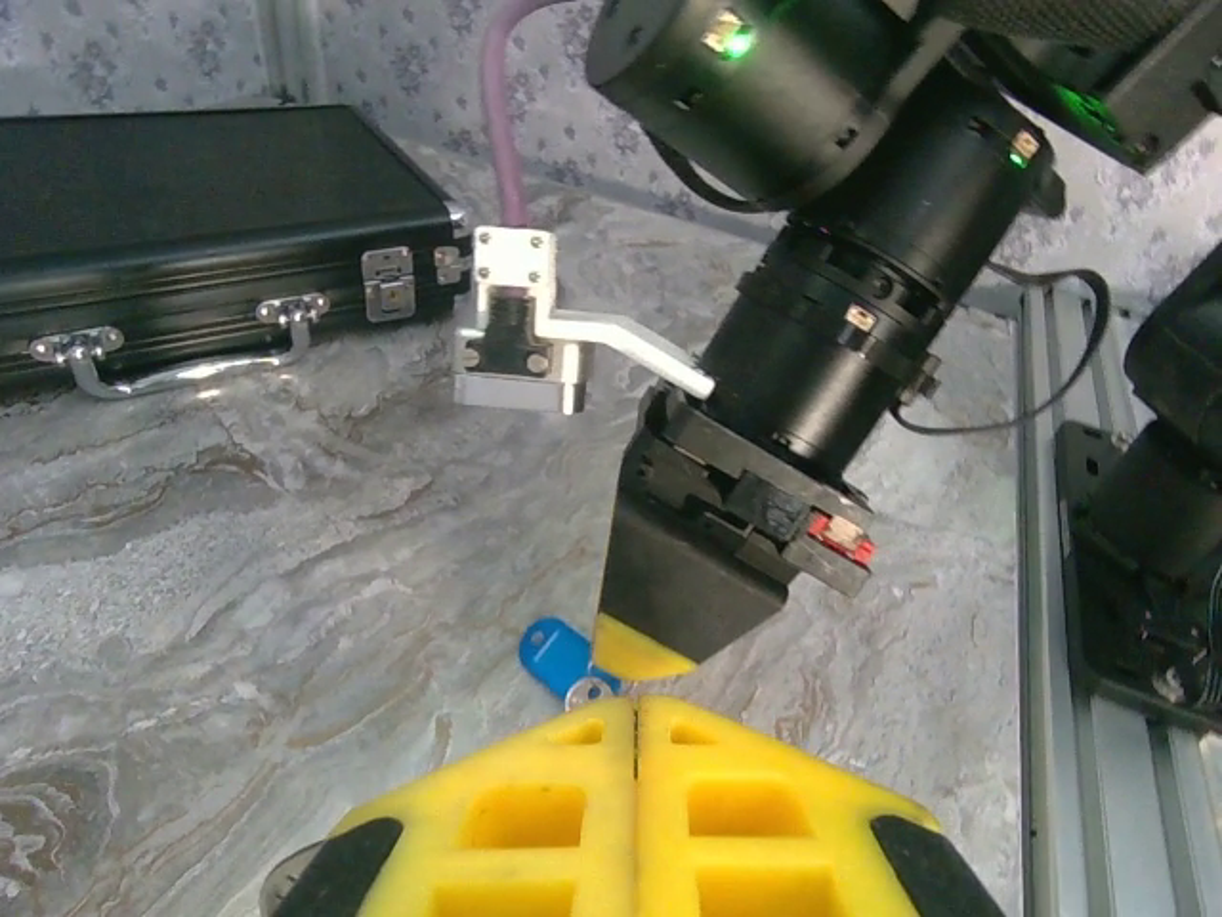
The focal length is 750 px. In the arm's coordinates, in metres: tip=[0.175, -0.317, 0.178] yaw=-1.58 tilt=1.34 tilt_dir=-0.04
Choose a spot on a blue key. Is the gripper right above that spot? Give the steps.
Blue key: pixel (554, 650)
Going straight down, the gripper lands: below the picture
Gap right in the picture ~ -0.008 m
Gap up in the picture ~ 0.121 m
Picture right, in the arm's axes = (cos(yaw), sin(yaw)) = (cos(-1.58), sin(-1.58)) = (-0.009, -1.000)
Picture up, in the arm's axes = (-sin(yaw), cos(yaw)) = (1.000, -0.009)
Move = gap right * picture right + gap up * picture up = -0.008 * (-0.009, -1.000) + 0.121 * (1.000, -0.009) = (0.121, 0.007) m
Target = tip + move = (0.175, -0.317) + (0.121, 0.007) = (0.296, -0.310) m
Length of the move = sqrt(0.121**2 + 0.007**2) = 0.121 m
Lined up (within 0.02 m)? 0.121 >= 0.02, so no
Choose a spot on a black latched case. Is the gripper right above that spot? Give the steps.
Black latched case: pixel (180, 247)
Going straight down, the gripper lands: below the picture
Gap right in the picture ~ -0.200 m
Gap up in the picture ~ 0.280 m
Picture right, in the arm's axes = (cos(yaw), sin(yaw)) = (cos(-1.58), sin(-1.58)) = (-0.009, -1.000)
Picture up, in the arm's axes = (-sin(yaw), cos(yaw)) = (1.000, -0.009)
Move = gap right * picture right + gap up * picture up = -0.200 * (-0.009, -1.000) + 0.280 * (1.000, -0.009) = (0.282, 0.197) m
Target = tip + move = (0.175, -0.317) + (0.282, 0.197) = (0.457, -0.120) m
Length of the move = sqrt(0.282**2 + 0.197**2) = 0.344 m
Lined up (within 0.02 m)? 0.344 >= 0.02, so no
